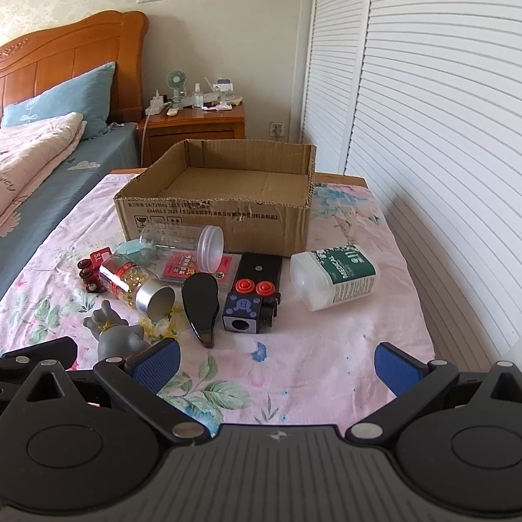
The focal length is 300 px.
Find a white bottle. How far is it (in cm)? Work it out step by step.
Position in the image: (325, 277)
Opposite edges: (328, 248), (341, 302)
Apparent size = √((341 − 328)² + (302 − 248)²) = 56 px
Real size ≈ 6.2 cm
Distance = focal length × real size / apparent size = 300 × 6.2 / 56 = 33.2 cm
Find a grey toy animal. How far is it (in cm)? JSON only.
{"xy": [120, 339], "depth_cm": 23.3}
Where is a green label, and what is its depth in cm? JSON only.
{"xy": [344, 264], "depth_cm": 31.9}
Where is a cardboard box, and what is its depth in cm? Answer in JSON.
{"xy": [253, 189], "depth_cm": 49.7}
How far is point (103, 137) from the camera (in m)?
1.031
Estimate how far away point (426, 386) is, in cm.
7.3
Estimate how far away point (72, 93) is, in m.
0.930
